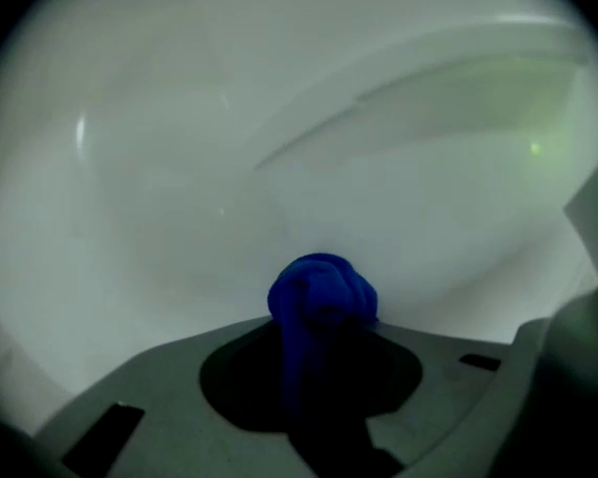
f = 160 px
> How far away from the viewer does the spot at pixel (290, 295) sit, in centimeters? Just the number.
9.0
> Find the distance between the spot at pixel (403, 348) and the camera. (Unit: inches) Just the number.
2.0
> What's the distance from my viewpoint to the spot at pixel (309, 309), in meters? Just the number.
0.086
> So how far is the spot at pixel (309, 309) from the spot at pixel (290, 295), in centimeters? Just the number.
1.3
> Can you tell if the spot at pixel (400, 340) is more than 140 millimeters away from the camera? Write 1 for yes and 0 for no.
0
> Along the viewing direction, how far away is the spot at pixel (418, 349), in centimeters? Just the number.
4.6
